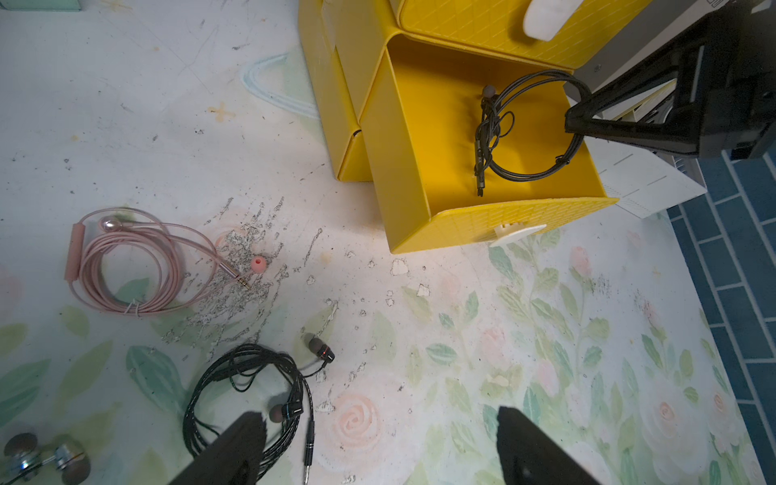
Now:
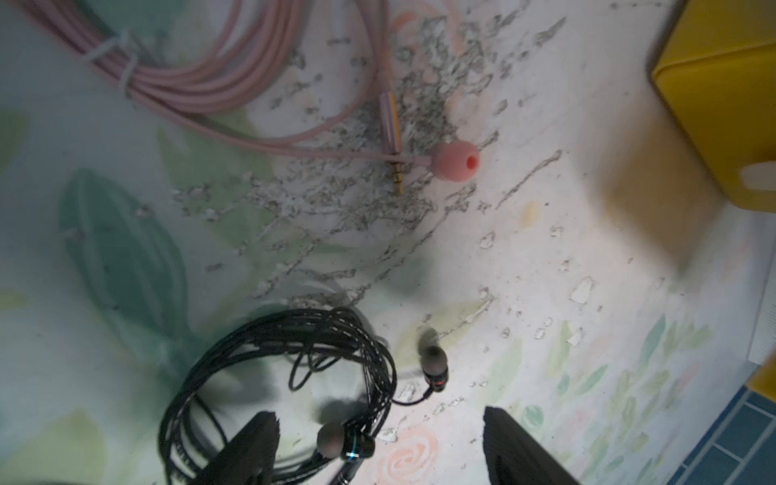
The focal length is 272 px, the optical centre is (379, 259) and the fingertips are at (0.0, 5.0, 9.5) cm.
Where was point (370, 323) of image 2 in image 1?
[270, 347]
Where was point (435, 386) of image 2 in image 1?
[324, 357]
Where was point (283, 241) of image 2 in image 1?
[209, 333]
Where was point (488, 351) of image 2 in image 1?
[359, 328]
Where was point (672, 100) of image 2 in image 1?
[362, 178]
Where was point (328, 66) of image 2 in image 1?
[199, 269]
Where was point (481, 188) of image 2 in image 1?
[290, 264]
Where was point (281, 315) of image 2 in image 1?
[219, 361]
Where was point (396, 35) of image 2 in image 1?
[218, 246]
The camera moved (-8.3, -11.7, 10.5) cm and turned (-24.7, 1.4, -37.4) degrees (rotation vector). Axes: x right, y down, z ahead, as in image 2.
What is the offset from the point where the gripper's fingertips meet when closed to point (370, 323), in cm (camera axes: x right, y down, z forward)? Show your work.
Match in image 1: (270, 347)
Lens distortion: small
Corrected for the turn = (270, 347) rotated by (24.7, -1.4, 37.4) degrees = (267, 147)
Disparity in y = 147 - 323 = -176 px
Pixels from centre = 147 - 259 = -112 px
Depth = (focal length * move down - pixels from centre * move ahead) / disparity = (272 * (-11.7) - (-112) * 10.5) / (-176) = (-3182.4 - (-1176)) / (-176) = -2006.4 / (-176) = 11.4 cm
Right of the camera ~ -0.4 cm
Down from the camera ~ 2.5 cm
From the fingertips = (right, down, depth) - fingertips = (-0.4, 2.5, 11.4) - (0.0, 5.0, 9.5) = (-0.4, -2.5, 1.9) cm
Between the fingers? no
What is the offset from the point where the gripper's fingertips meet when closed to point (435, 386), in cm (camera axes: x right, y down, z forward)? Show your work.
Match in image 1: (324, 357)
Lens distortion: small
Corrected for the turn = (324, 357) rotated by (24.7, -1.4, 37.4) degrees = (309, 190)
Disparity in y = 190 - 386 = -196 px
Pixels from centre = 190 - 259 = -69 px
Depth = (focal length * move down - pixels from centre * move ahead) / disparity = (272 * (-11.7) - (-69) * 10.5) / (-196) = (-3182.4 - (-724.5)) / (-196) = -2457.9 / (-196) = 12.5 cm
Right of the camera ~ 2.6 cm
Down from the camera ~ 5.5 cm
From the fingertips = (right, down, depth) - fingertips = (2.6, 5.5, 12.5) - (0.0, 5.0, 9.5) = (2.6, 0.5, 3.0) cm
Between the fingers? no
